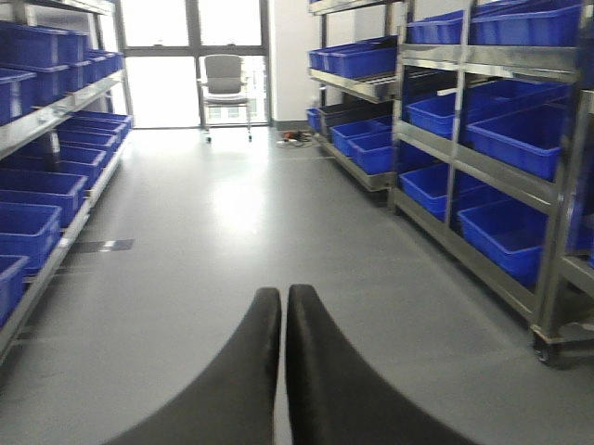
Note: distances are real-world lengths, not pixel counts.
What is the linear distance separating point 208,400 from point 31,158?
2763 millimetres

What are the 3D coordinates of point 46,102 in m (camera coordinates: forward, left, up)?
(1.976, 1.034, 0.430)

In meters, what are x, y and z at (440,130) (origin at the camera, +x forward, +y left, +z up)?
(2.168, -0.712, 0.341)

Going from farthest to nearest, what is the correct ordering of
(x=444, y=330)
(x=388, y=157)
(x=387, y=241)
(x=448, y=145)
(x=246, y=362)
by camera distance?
(x=388, y=157), (x=387, y=241), (x=448, y=145), (x=444, y=330), (x=246, y=362)

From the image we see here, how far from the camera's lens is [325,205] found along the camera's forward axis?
2949 millimetres

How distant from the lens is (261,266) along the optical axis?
2.167 meters

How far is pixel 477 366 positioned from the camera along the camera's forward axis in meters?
1.481

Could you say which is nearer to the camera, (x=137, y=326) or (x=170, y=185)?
(x=137, y=326)

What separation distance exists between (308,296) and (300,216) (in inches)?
105.03

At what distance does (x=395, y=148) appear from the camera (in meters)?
2.720

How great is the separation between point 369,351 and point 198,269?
3.039 ft

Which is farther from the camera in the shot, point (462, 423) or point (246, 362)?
point (462, 423)

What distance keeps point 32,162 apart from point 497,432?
2.427m

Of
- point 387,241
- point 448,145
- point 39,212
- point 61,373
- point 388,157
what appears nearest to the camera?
point 61,373

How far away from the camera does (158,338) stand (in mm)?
1642

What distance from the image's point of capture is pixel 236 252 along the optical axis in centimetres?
231.8

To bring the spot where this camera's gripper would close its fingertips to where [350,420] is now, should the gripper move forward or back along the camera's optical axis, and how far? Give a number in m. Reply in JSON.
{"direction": "back", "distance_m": 0.058}

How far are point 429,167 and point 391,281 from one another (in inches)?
33.45

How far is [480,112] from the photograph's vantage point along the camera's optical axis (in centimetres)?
200.1

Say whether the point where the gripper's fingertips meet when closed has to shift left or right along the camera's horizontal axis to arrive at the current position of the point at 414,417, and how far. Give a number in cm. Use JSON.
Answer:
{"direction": "right", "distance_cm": 1.7}

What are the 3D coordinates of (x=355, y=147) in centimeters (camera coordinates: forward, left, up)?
(295.4, -43.3, 35.4)

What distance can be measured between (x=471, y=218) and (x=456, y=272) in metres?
0.254

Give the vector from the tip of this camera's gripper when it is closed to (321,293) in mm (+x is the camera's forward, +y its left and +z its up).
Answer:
(1807, -138, -351)

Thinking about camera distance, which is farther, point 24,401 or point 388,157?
point 388,157

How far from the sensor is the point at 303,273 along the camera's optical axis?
2.103m

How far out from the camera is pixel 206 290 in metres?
1.958

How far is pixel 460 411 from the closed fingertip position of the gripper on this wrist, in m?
1.394
